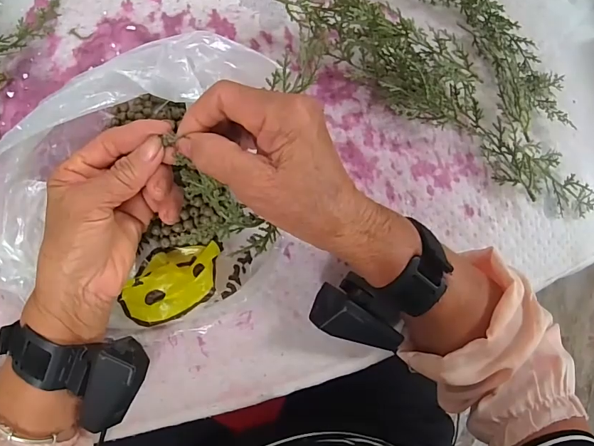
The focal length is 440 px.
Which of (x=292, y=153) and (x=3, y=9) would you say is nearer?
(x=292, y=153)

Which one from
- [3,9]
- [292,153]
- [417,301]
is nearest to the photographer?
[292,153]

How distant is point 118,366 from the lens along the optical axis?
23.0 cm

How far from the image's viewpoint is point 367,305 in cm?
28.1

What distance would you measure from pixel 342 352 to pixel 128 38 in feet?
0.998

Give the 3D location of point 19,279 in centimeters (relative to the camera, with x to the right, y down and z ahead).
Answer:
(-18.7, 3.6, 25.2)

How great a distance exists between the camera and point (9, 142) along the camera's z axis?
0.683ft

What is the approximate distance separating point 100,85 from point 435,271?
230 millimetres

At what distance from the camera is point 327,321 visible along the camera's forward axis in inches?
10.85

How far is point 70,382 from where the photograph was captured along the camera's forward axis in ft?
0.787

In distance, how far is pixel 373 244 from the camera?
24.7cm

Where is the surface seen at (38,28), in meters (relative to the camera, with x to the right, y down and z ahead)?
(-0.206, -0.174, 0.297)

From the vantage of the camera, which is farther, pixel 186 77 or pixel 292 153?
pixel 186 77

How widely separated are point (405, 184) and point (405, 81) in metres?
0.082

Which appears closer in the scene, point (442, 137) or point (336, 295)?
point (336, 295)

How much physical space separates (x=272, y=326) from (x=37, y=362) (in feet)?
0.549

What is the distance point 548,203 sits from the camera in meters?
0.372

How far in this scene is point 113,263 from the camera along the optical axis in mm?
249

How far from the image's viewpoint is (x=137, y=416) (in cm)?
29.2

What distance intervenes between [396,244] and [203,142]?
0.401 feet

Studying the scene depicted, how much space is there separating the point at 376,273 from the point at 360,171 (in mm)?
111

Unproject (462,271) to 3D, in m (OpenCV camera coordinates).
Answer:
(0.115, 0.030, 0.284)

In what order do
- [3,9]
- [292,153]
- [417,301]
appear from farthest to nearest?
[3,9] > [417,301] > [292,153]
